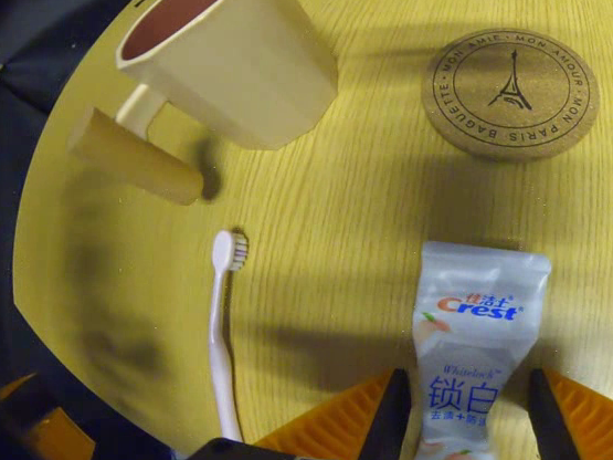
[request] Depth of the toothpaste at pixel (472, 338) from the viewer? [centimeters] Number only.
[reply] 11.3
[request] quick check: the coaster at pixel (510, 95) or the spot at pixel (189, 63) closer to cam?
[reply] spot at pixel (189, 63)
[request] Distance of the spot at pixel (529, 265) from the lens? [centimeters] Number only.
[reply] 10.8
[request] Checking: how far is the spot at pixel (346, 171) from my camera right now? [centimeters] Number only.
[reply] 17.8
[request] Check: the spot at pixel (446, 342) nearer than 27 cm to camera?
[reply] yes
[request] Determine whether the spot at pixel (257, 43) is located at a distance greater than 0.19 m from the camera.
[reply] no
